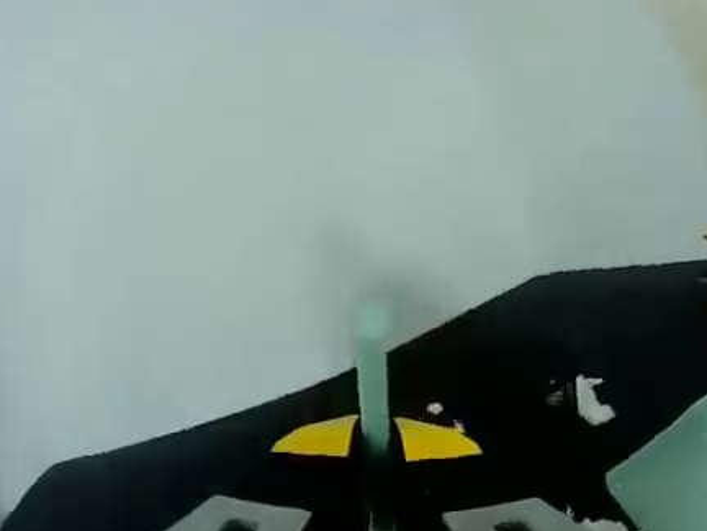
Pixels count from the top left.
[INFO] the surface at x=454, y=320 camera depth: 69.2 centimetres.
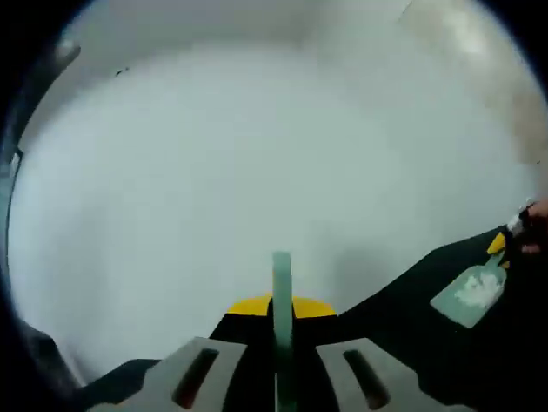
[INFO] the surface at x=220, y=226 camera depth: 48.2 centimetres.
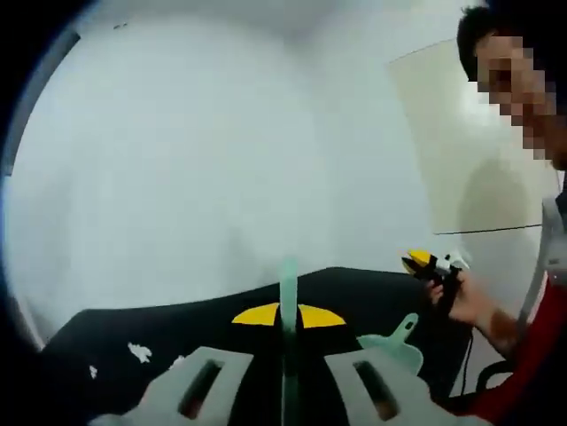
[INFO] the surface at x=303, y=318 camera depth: 9.2 centimetres.
